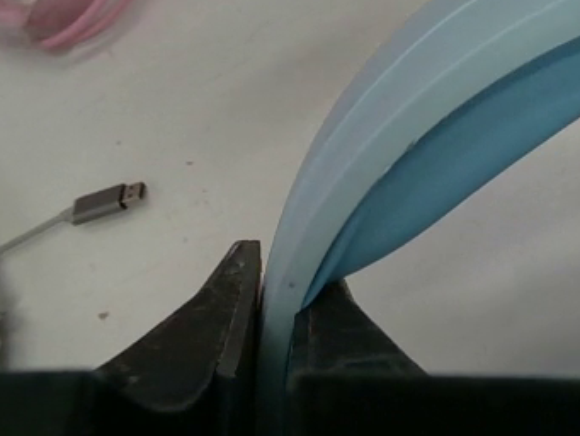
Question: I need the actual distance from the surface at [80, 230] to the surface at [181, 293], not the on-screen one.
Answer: approx. 2.9 inches

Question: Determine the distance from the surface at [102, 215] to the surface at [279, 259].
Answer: approx. 11.6 inches

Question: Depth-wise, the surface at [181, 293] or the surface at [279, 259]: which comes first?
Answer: the surface at [279, 259]

